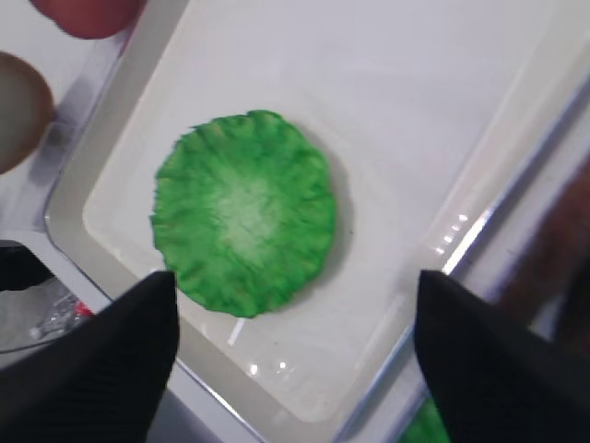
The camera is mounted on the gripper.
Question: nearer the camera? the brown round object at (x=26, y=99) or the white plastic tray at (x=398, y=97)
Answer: white plastic tray

